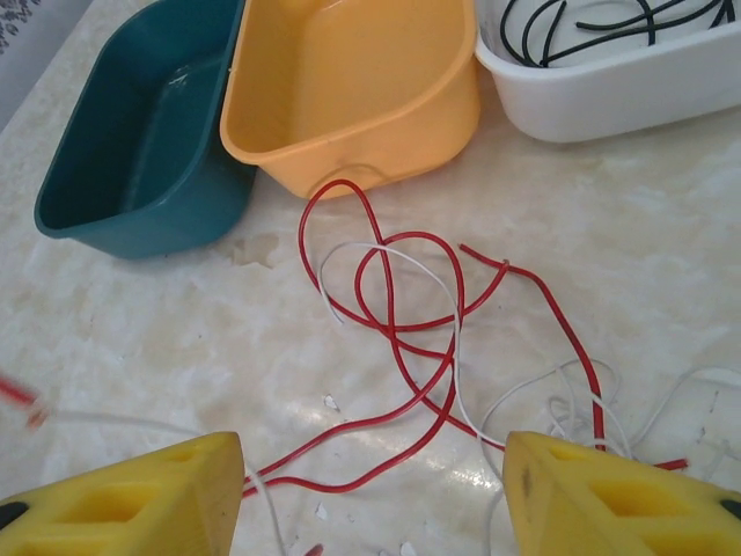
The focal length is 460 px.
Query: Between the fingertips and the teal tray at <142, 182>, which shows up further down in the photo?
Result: the fingertips
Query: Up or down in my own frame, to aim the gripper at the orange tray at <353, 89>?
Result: up
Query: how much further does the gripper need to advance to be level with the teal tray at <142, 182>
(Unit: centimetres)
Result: about 33.6 centimetres
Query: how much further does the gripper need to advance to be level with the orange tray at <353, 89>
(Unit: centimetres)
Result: about 30.4 centimetres
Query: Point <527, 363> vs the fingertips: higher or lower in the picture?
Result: higher
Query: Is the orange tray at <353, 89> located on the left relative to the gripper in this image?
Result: yes
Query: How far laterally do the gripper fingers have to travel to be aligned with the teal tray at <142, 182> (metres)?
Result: left: 0.203 metres
